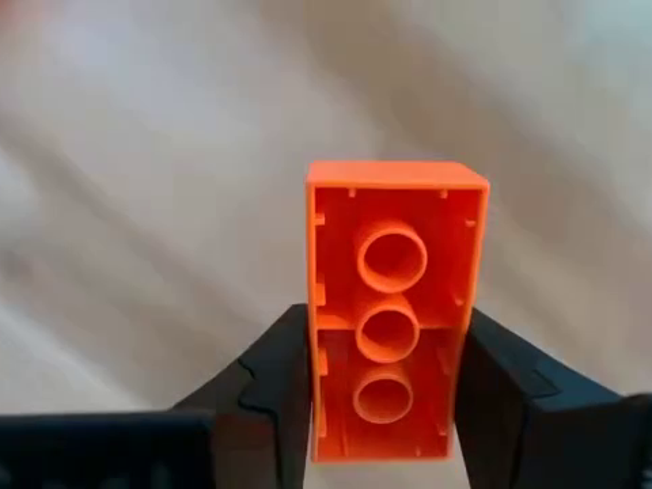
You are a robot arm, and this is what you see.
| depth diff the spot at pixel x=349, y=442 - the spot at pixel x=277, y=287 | -6.1 centimeters |
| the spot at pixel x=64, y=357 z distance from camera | 16.1 centimeters |
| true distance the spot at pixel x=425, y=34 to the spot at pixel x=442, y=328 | 10.1 centimeters |
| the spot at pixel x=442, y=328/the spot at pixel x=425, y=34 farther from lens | the spot at pixel x=425, y=34 |
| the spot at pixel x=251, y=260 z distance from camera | 15.4 centimeters |
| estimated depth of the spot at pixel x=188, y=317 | 15.8 centimeters |
